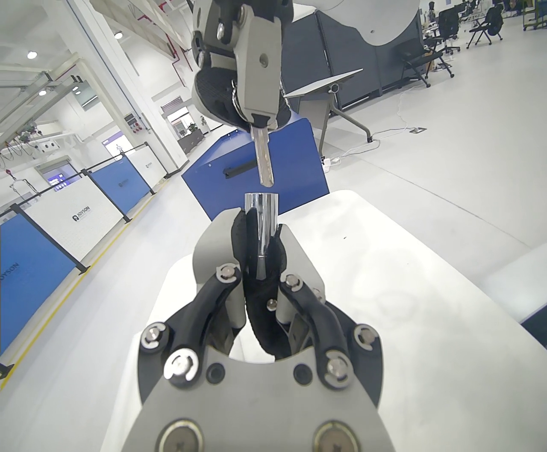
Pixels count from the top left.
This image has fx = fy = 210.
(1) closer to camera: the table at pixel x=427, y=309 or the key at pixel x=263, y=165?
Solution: the key
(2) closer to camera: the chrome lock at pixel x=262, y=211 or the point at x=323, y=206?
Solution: the chrome lock at pixel x=262, y=211
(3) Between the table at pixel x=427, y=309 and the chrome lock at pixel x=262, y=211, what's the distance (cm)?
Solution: 28.2 centimetres
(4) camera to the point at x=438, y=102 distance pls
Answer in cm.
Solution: 235.4 centimetres
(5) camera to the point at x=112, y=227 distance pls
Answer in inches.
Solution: 145.8 inches
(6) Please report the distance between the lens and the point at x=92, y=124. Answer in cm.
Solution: 500.6 centimetres
